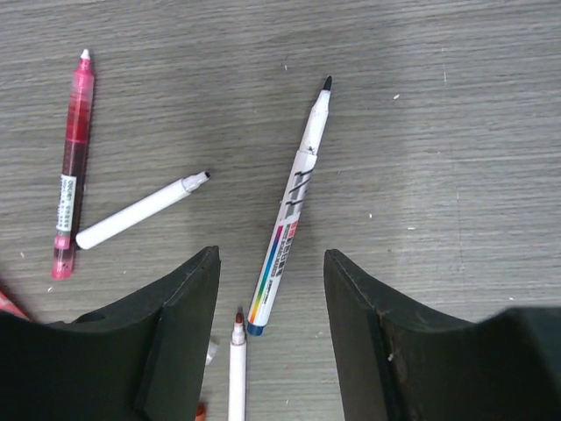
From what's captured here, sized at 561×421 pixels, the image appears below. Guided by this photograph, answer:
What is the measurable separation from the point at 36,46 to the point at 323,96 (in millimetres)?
144

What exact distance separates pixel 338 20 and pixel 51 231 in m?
0.185

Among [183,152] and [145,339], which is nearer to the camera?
[145,339]

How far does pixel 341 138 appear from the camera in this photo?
0.166 m

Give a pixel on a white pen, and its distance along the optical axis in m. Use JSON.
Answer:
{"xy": [237, 364], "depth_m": 0.190}

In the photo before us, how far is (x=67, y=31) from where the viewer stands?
16.6cm

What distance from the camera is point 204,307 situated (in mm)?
116

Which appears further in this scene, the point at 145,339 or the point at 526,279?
the point at 526,279

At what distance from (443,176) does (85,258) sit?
19.4 cm

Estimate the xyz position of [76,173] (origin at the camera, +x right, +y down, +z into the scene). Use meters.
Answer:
(-0.101, -0.021, 0.174)

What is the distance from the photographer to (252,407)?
0.203 m

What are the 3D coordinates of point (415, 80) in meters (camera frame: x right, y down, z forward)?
(0.064, -0.062, 0.157)

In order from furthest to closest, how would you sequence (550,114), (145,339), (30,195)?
(30,195) > (550,114) > (145,339)

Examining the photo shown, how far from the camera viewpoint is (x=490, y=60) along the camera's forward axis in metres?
0.153

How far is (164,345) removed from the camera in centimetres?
7.6

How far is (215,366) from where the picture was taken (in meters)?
0.198

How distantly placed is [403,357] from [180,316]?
0.182 ft

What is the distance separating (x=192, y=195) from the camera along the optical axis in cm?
17.8
